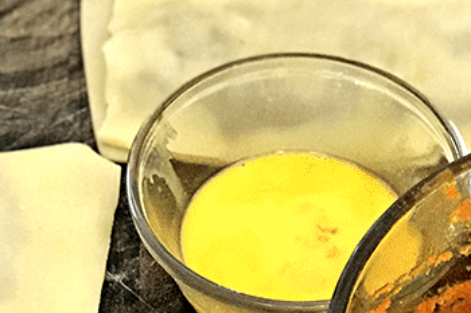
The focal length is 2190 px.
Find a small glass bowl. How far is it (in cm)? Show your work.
Pixel: (269, 128)
Edge pixels: (154, 257), (393, 77)
Apparent span = √((393 − 154)² + (257 − 77)²) = 299 px
Actual span ≈ 9.2 cm
Depth = focal length × actual span ÷ apparent span = 2190 × 9.2 ÷ 299 = 67.4 cm
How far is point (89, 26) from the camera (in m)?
0.718
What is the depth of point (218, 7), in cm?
72.0
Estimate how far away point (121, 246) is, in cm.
66.5
